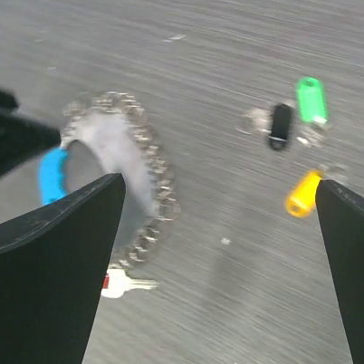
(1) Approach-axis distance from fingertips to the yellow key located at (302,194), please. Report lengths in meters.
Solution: Only counting the approach direction, the yellow key located at (302,194) is forward of the fingertip plane by 0.086 meters.
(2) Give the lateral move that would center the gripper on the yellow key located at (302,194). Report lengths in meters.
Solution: Seen from the wrist camera, the yellow key located at (302,194) is offset from the fingertips by 0.071 meters right.
